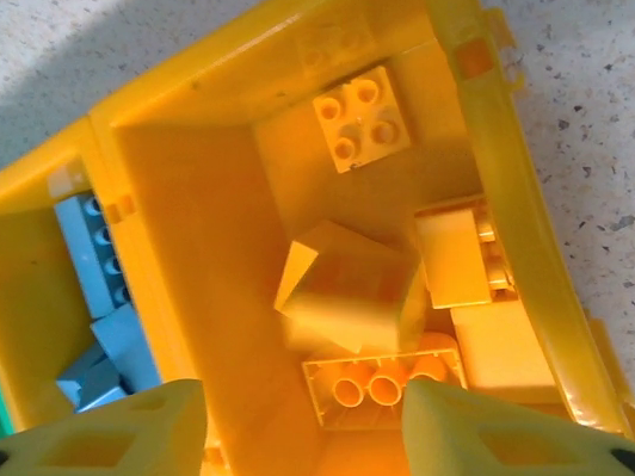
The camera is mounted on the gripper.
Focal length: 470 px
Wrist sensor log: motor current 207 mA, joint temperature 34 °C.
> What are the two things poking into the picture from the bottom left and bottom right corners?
They are the fingers of the gripper.
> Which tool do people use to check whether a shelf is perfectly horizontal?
A spirit level
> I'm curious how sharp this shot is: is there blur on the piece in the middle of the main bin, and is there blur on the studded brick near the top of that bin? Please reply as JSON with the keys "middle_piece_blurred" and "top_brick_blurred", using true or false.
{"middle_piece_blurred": true, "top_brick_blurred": false}
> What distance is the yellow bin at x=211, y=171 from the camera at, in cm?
17.8 centimeters
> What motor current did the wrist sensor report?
207 mA
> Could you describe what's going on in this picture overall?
A gripper's two fingers reach in from the bottom edge over a yellow-orange bin holding toy building bricks of a similar color. One piece near the middle looks blurred, and a neighboring bin on the left holds blue bricks. The bins sit on a pale, speckled surface.
